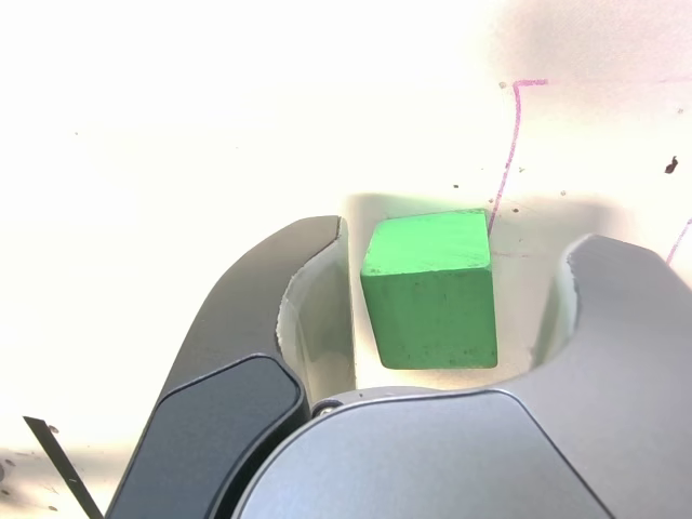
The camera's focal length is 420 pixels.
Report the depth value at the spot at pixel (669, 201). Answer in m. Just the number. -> 0.138
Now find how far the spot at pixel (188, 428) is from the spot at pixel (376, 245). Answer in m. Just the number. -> 0.093
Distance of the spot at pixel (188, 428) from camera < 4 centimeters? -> No
